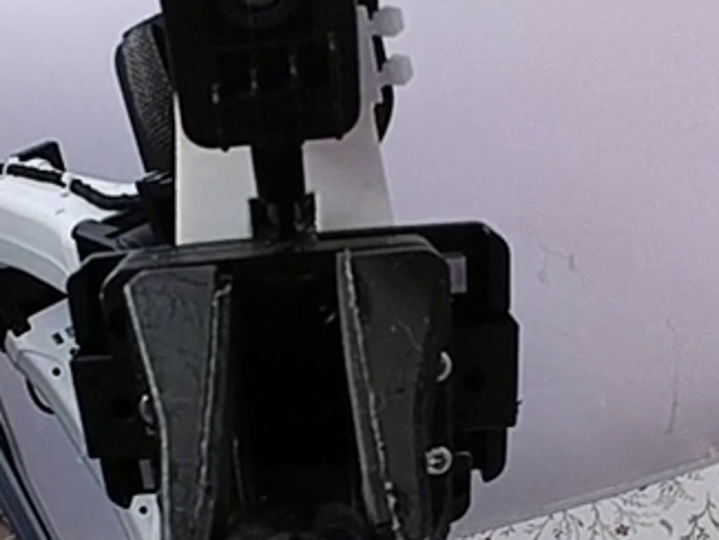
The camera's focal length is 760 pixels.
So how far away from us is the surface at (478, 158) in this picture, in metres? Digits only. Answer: 0.64
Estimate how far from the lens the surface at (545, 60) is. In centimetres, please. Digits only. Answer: 61
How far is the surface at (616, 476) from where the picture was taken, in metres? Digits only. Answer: 0.72
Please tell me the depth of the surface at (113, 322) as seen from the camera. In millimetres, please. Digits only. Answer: 153
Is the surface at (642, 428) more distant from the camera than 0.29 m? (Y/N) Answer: Y.
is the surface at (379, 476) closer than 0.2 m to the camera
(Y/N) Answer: Y.
